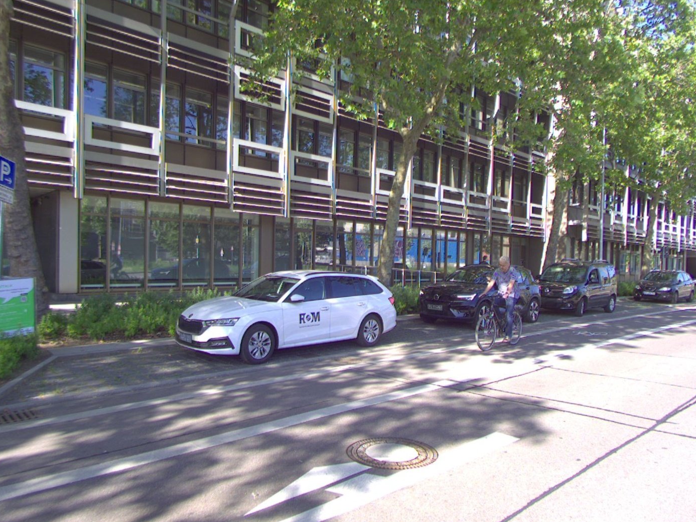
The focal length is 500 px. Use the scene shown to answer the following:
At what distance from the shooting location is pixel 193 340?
7.99 m

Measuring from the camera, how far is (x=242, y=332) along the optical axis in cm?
786

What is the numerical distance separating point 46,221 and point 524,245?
1154 inches

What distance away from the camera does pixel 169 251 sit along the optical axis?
2528 cm

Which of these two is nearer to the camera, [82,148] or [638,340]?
[638,340]

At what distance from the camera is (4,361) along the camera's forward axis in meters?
6.35

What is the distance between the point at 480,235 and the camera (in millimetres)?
32286

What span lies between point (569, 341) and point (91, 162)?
46.2 ft

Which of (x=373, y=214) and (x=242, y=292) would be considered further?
(x=373, y=214)

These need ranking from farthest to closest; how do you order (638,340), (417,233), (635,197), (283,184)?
(635,197), (417,233), (283,184), (638,340)

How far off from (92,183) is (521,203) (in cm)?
2770

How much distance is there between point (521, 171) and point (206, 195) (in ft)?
77.7

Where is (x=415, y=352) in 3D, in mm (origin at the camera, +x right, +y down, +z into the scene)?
(1245, 1642, 9410)

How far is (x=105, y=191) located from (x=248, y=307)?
985cm

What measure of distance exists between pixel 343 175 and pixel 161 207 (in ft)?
27.9

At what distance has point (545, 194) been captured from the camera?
34.7m

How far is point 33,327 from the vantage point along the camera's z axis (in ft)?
27.5

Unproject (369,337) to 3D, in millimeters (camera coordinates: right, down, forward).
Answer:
(407, 1450, 9921)

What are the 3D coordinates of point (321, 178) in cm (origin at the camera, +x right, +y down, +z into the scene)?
(-110, -323, 2024)

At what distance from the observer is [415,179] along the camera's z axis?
24.5 metres

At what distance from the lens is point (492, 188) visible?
29.5 m

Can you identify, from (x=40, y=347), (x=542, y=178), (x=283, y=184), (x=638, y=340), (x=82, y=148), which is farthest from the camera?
(x=542, y=178)
